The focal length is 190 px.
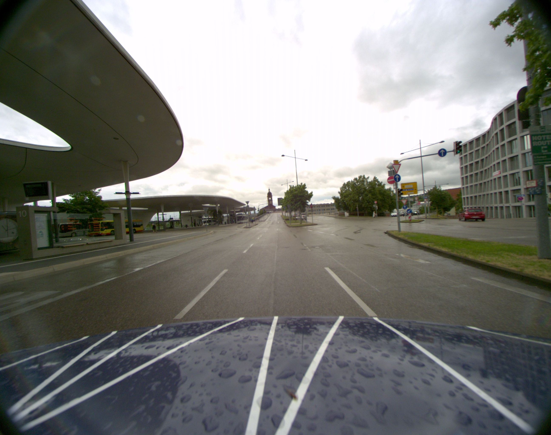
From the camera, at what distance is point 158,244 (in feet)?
45.2

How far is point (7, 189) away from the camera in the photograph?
75.2 feet

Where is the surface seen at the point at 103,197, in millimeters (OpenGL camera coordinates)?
(-35345, 4565, -39443)

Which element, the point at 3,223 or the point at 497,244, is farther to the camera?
the point at 3,223

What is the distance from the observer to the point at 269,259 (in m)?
7.84

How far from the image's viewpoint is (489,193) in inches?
2170

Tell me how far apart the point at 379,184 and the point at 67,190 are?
233ft

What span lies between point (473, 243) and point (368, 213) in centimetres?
5507

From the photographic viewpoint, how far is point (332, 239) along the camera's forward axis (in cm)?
1345

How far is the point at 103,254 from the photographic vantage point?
33.2 ft

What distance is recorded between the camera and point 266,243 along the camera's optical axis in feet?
43.3

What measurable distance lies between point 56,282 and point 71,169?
1793 centimetres

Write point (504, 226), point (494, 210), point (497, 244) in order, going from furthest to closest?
point (494, 210) → point (504, 226) → point (497, 244)

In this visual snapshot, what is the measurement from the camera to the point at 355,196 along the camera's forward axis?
2102 inches

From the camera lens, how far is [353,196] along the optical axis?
5349cm

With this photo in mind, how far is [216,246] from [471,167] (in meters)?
88.6

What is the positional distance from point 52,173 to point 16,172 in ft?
7.41

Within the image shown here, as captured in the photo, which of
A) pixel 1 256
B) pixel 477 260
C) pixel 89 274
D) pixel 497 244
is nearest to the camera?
pixel 477 260

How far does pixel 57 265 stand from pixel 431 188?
167ft

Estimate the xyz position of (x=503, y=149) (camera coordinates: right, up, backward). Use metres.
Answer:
(53.72, 16.70, -45.82)

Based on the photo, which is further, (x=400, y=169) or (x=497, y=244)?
(x=400, y=169)

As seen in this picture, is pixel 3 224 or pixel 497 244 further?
pixel 3 224

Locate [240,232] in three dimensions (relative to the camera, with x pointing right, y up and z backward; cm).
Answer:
(-452, -160, -2454)
